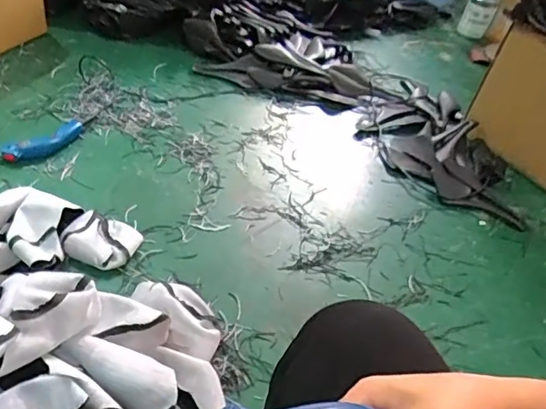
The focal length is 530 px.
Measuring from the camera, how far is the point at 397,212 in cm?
129.2

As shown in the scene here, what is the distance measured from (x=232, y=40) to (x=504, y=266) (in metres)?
0.954

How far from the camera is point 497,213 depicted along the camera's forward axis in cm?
133.3

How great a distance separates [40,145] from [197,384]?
2.214ft

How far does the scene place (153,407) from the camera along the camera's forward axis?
0.683 meters

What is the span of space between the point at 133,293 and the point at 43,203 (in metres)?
0.262

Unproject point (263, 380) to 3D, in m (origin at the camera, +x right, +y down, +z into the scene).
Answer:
(-0.019, 0.296, 0.891)

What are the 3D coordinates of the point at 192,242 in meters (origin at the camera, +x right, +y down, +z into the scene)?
(-0.171, 0.080, 1.084)

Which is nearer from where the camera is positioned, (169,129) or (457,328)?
(457,328)

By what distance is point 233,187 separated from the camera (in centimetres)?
123.2

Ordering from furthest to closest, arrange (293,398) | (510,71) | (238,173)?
(510,71), (238,173), (293,398)

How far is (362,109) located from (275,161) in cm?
39.2

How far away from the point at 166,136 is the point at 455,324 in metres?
0.783

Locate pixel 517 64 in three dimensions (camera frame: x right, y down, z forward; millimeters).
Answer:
(570, -334, 1404)

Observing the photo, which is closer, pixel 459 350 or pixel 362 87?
pixel 459 350

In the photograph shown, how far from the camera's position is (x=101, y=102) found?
136.4 centimetres

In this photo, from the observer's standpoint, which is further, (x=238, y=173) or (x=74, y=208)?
(x=238, y=173)

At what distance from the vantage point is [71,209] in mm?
1001

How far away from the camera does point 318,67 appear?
1.623 m

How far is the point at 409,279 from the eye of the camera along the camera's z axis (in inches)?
44.37

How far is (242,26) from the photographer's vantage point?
1603 millimetres

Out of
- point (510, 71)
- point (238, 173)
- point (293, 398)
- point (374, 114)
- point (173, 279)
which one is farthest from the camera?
point (374, 114)

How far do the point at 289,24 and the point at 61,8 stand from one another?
714 mm
